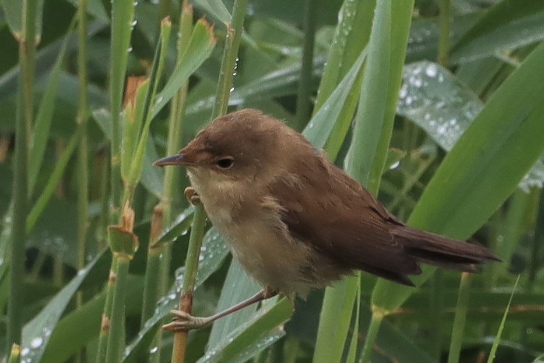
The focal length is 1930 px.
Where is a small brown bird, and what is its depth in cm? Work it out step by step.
Position in the image: (298, 215)
Edge pixels: (154, 161), (475, 271)
Apparent size = √((475 − 154)² + (271 − 161)²) = 339 px
True size ≈ 13.0 cm
Depth = focal length × true size ÷ apparent size = 1930 × 13.0 ÷ 339 = 74.0 cm
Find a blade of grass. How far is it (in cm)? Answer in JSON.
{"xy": [526, 114], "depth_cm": 64.8}
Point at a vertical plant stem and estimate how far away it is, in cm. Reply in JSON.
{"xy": [80, 134], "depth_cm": 80.1}
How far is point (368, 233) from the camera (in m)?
0.70
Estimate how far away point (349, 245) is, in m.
0.71
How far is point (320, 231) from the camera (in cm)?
73.3
